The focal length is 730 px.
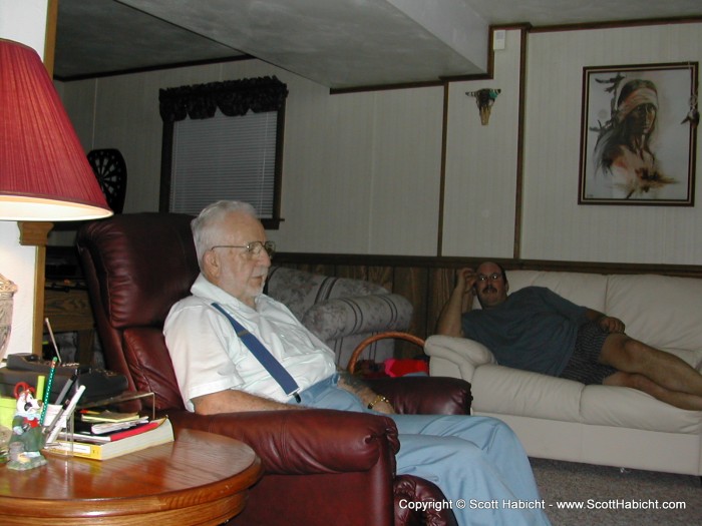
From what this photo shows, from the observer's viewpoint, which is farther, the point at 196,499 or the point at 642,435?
the point at 642,435

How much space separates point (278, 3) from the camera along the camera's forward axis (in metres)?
3.72

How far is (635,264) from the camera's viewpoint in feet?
15.1

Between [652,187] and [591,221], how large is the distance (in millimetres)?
416

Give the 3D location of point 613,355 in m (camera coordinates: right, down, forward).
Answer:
(1.28, 0.45, 3.56)

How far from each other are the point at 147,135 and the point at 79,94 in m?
0.96

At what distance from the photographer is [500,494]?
1775 mm

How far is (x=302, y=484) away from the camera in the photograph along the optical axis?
169 cm

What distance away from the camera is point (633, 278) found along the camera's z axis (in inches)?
161

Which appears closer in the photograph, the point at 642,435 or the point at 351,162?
the point at 642,435

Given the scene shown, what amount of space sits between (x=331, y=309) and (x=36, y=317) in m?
2.19

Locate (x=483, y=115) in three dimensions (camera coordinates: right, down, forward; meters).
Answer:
(0.89, -0.98, 4.89)

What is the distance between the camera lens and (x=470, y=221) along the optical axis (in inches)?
196

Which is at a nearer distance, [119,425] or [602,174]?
[119,425]

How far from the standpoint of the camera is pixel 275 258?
5.71m

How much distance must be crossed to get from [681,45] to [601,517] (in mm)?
3077

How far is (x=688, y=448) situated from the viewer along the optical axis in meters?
3.34

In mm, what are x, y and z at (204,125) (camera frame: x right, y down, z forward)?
(-1220, -1141, 6086)

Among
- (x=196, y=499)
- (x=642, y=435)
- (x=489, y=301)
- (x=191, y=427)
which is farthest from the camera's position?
(x=489, y=301)

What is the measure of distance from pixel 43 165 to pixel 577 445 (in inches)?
117

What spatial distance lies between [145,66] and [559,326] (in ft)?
14.1

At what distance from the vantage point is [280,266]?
561cm

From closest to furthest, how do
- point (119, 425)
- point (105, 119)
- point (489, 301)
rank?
point (119, 425) → point (489, 301) → point (105, 119)
